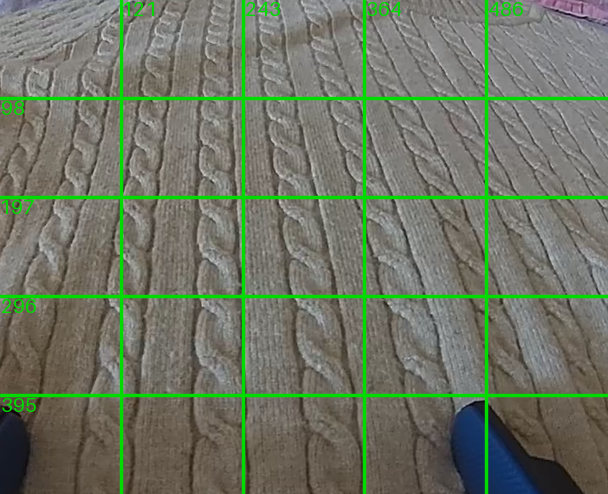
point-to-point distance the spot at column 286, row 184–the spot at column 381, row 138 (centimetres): 5.4
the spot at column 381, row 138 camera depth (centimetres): 23.4
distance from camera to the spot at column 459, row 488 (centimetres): 11.1
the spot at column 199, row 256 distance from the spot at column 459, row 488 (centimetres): 10.3
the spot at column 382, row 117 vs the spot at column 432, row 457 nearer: spot at column 432, row 457
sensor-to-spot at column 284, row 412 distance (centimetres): 12.4
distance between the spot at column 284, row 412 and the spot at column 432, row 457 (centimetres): 3.4
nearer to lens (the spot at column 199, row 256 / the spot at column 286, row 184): spot at column 199, row 256
